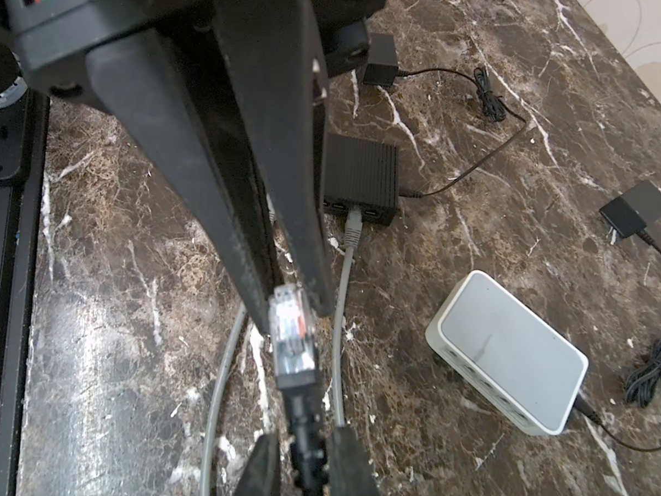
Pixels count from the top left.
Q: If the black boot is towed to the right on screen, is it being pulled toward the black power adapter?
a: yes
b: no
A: a
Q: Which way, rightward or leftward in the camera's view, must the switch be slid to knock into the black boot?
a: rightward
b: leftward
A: b
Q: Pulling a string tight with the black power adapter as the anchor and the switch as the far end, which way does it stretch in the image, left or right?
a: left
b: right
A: a
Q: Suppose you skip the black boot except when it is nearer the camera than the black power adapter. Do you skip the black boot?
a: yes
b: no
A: b
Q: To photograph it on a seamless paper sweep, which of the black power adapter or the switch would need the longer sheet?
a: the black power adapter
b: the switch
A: b
